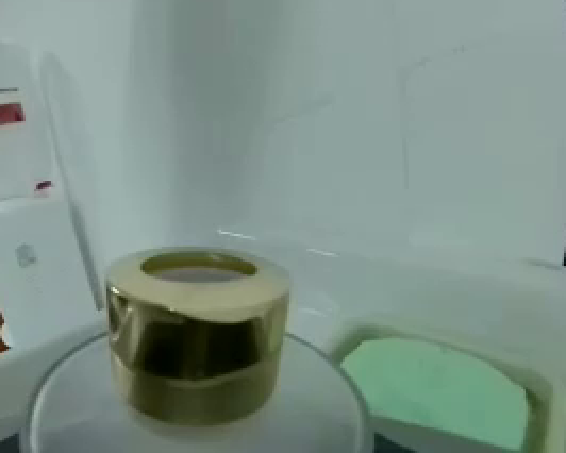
Input: Guess how far the surface at [454, 326] is from the lens.
Output: 18.1 cm
Input: Give me the range from the camera to the green soap dish near [445, 396]. Not visible? Then just say 'null'.
Output: 12.4 cm
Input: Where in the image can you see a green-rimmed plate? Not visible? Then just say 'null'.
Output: null
